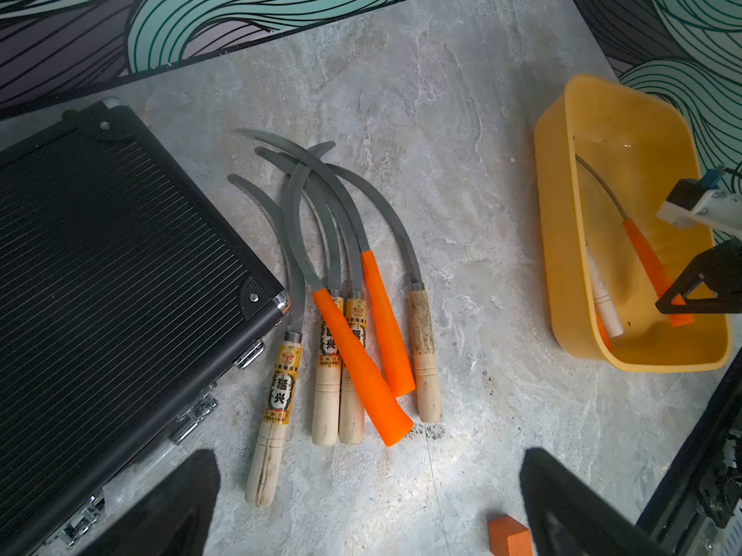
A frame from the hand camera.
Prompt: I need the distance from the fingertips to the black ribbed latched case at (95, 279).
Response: 230 mm

